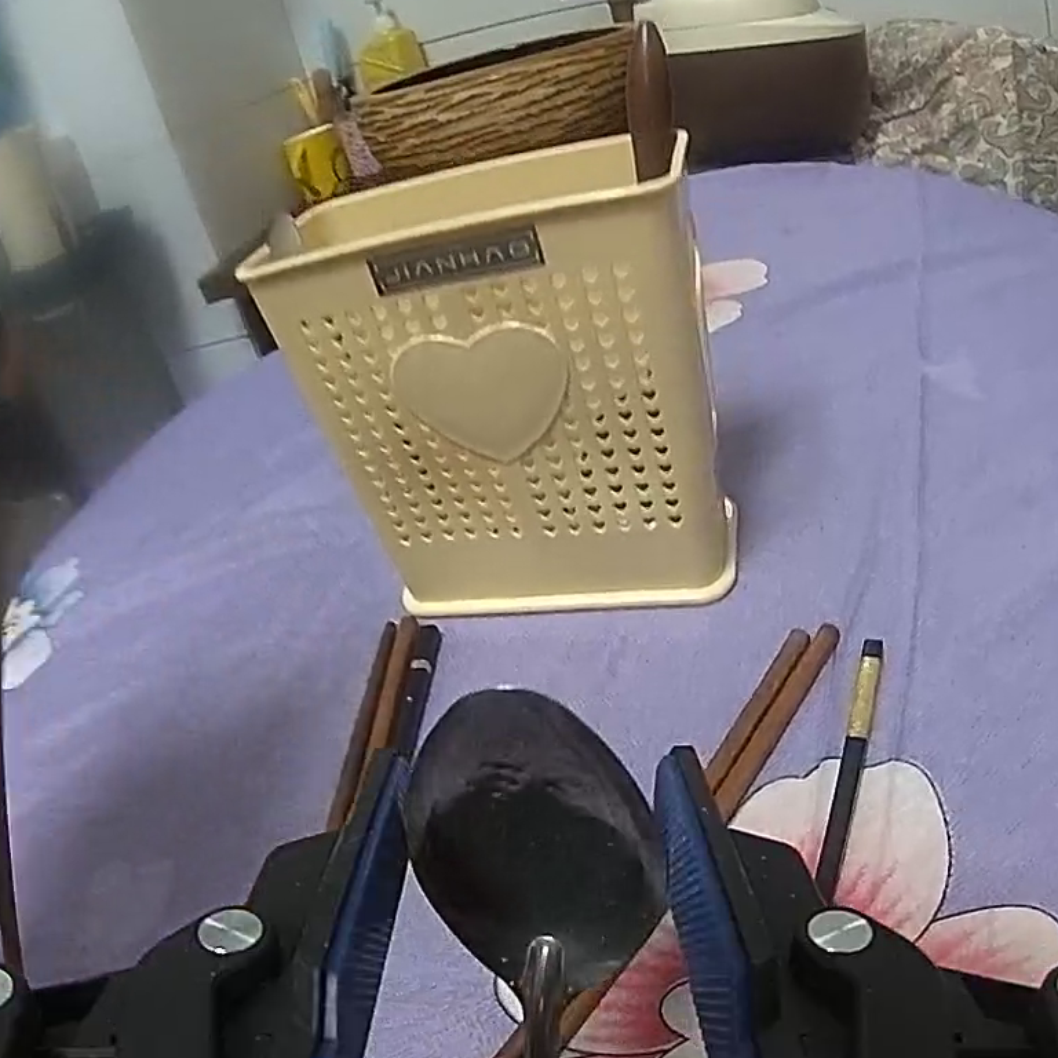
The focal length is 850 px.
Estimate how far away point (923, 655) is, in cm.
25.8
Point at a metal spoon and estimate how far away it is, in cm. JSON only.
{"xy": [536, 842], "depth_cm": 10.7}
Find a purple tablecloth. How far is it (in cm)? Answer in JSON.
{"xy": [1015, 437], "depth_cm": 32.7}
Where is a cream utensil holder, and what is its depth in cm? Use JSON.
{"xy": [499, 407], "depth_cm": 26.5}
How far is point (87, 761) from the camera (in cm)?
31.8
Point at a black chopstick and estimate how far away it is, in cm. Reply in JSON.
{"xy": [856, 732], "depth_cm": 23.8}
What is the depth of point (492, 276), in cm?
23.3
